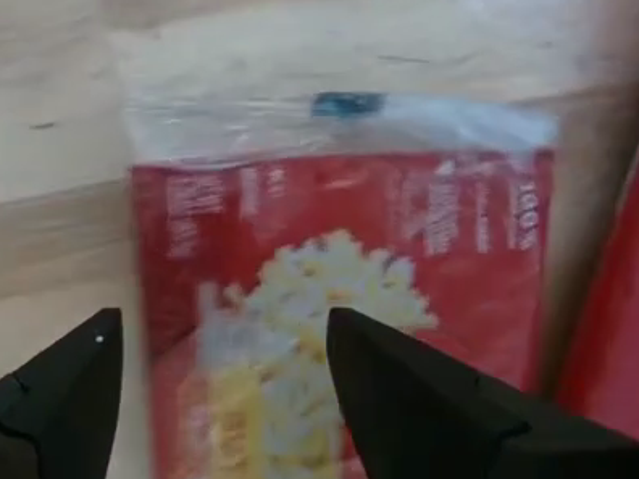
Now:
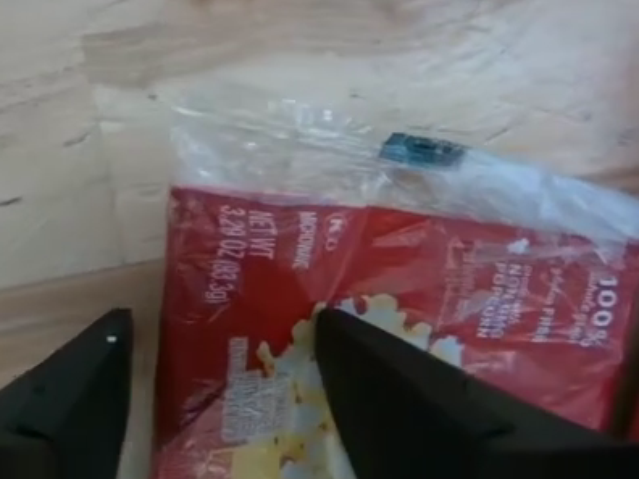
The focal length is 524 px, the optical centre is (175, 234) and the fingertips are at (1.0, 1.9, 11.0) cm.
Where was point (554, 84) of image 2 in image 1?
[514, 17]
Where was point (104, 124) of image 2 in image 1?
[119, 62]
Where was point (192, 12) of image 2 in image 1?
out of view
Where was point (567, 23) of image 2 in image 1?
out of view
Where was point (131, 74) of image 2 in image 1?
[141, 19]
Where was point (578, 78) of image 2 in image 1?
[538, 11]
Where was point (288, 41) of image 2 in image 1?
out of view
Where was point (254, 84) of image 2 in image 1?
[243, 25]
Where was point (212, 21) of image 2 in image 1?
out of view
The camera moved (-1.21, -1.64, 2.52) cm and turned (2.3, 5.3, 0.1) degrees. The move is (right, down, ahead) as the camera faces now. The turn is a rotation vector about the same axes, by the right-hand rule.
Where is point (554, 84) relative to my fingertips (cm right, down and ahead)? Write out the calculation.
In image 1: (514, 17)
Lens distortion: small
Corrected for the turn = (514, 17) rotated by (-2.3, -5.3, -0.1) degrees = (444, 51)
Shift in x = 444 - 554 = -110 px
Pixels from centre = 444 - 175 = 269 px
Depth = (focal length * move right - pixels from centre * move ahead) / shift = (524 * (-1.21) - 269 * 2.52) / (-110) = (-634.04 - 677.88) / (-110) = -1311.92 / (-110) = 11.9 cm
Right of the camera = (x - centre x) * depth / focal length = (554 - 175) * 11.9 / 524 = 8.6 cm
Down from the camera = (y - centre y) * depth / focal length = (84 - 234) * 11.9 / 524 = -3.4 cm
Offset = (right, down, depth) - fingertips = (8.6, -3.4, 11.9) - (1.0, 1.9, 11.0) = (7.6, -5.3, 0.9) cm
Between the fingers? no
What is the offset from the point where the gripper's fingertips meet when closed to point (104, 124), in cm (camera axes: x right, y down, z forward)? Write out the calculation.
In image 1: (119, 62)
Lens distortion: small
Corrected for the turn = (119, 62) rotated by (-2.3, -5.3, -0.1) degrees = (70, 83)
Shift in y = 83 - 124 = -41 px
Pixels from centre = 83 - 234 = -151 px
Depth = (focal length * move down - pixels from centre * move ahead) / shift = (524 * (-1.64) - (-151) * 2.52) / (-41) = (-859.36 - (-380.52)) / (-41) = -478.84 / (-41) = 11.7 cm
Right of the camera = (x - centre x) * depth / focal length = (104 - 175) * 11.7 / 524 = -1.6 cm
Down from the camera = (y - centre y) * depth / focal length = (124 - 234) * 11.7 / 524 = -2.5 cm
Offset = (right, down, depth) - fingertips = (-1.6, -2.5, 11.7) - (1.0, 1.9, 11.0) = (-2.6, -4.4, 0.7) cm
Between the fingers? no
